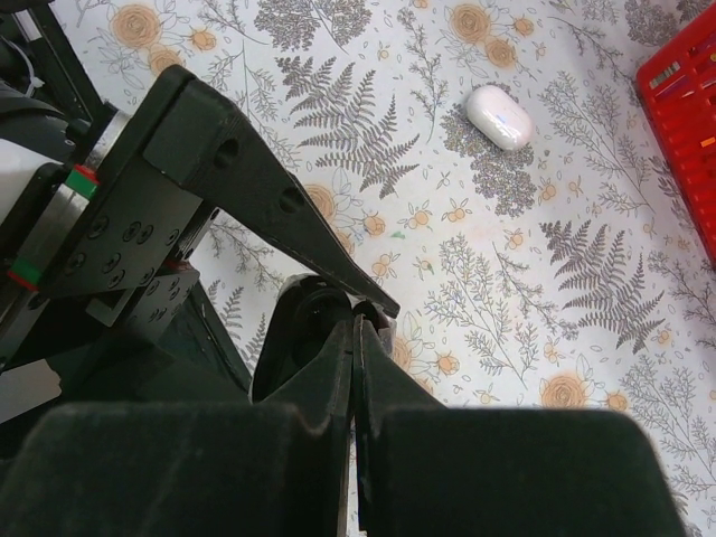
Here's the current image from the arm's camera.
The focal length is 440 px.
Operator: Reading the photo left to right like a line of English text, do you come to the white charging case at (500, 115) after or before the photo's centre?
Robot: after
Operator: To push the white charging case at (500, 115) off the farther of the photo's left and right edges, which side of it do I poke, right or left?
Robot: right
